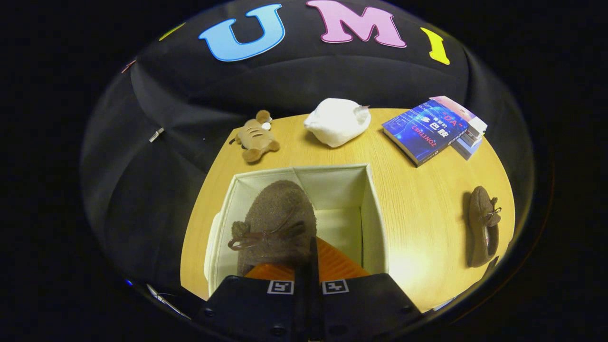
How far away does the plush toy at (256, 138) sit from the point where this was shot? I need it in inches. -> 17.7 in
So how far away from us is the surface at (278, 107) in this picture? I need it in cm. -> 60.4 cm
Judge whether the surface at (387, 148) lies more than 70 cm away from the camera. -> no
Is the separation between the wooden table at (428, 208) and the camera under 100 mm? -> no
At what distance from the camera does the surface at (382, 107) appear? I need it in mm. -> 573 mm
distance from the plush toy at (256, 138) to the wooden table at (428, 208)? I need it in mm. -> 515 mm
